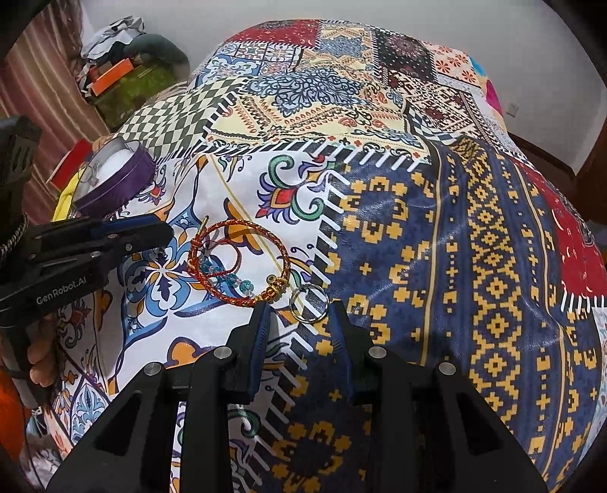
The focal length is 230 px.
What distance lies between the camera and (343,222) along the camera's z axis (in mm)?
129

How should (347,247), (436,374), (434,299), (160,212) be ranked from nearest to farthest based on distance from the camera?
(436,374) → (434,299) → (347,247) → (160,212)

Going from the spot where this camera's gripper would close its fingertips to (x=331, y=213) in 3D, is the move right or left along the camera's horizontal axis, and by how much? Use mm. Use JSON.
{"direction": "right", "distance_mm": 19}

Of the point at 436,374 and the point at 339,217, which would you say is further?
the point at 339,217

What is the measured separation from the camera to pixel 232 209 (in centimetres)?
14.5

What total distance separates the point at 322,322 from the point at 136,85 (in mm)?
1620

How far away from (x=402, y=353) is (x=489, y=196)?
0.110 metres

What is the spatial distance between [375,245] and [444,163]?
0.258 feet

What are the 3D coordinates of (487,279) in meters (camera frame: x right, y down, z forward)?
(0.091, 0.013, 0.083)

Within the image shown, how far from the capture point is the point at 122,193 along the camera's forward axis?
17.6cm

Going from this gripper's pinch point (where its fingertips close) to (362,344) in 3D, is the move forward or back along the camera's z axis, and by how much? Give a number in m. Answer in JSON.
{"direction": "back", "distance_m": 0.045}

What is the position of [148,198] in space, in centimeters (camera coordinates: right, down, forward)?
(-13.7, -4.8, 18.3)

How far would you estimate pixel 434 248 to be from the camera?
0.118 metres

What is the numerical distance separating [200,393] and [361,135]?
0.163 m

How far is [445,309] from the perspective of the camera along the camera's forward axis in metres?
0.092

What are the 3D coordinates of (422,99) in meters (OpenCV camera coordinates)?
(0.243, -0.289, 0.332)

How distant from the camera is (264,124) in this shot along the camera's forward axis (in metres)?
0.168

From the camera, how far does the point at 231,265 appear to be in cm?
13.8

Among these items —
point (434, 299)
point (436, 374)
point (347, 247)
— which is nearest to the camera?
point (436, 374)

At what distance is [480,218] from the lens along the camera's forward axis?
4.23 inches

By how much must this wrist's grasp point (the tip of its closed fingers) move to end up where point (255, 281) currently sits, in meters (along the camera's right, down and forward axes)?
(-0.024, -0.019, 0.003)

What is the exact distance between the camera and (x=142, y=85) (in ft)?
3.072

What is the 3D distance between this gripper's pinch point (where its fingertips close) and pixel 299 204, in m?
0.065

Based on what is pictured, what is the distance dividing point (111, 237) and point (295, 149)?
0.432 feet

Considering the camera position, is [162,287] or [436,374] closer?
[436,374]

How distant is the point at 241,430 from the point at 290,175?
0.148 meters
